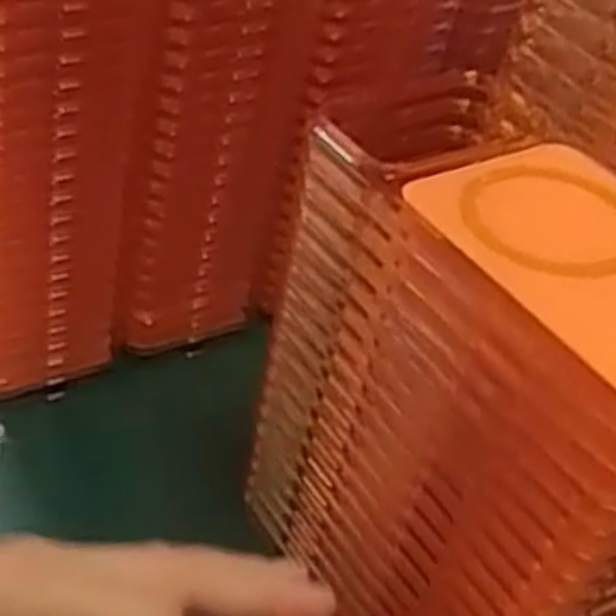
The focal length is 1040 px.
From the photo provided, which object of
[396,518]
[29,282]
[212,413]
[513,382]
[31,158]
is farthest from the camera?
[212,413]

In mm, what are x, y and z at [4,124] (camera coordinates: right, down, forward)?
(-122, -74, 409)

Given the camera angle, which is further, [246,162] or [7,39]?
[246,162]

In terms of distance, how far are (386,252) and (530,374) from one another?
6.0 cm

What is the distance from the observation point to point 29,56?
1.301 feet

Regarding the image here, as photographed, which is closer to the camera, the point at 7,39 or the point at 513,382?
the point at 513,382

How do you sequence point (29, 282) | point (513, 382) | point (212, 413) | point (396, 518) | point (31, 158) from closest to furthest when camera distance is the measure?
point (513, 382)
point (396, 518)
point (31, 158)
point (29, 282)
point (212, 413)

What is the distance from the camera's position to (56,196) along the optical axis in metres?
0.45

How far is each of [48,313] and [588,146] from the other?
0.26 metres

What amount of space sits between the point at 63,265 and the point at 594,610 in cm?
27.1

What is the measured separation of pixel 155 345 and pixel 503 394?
273mm

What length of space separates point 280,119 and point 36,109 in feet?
0.43

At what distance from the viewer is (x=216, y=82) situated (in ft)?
1.52

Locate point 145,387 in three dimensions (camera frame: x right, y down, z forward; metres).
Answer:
(-0.090, 0.044, 0.568)

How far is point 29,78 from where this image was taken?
0.40 m

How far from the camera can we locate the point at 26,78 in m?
0.40

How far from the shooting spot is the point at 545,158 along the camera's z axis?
349mm

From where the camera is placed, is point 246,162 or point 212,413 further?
point 212,413

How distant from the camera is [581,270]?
308mm

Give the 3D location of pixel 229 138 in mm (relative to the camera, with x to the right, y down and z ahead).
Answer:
(-37, -80, 488)

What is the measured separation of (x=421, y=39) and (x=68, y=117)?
0.613 ft

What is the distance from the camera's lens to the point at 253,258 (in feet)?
1.79

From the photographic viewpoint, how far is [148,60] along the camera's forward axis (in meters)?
0.43
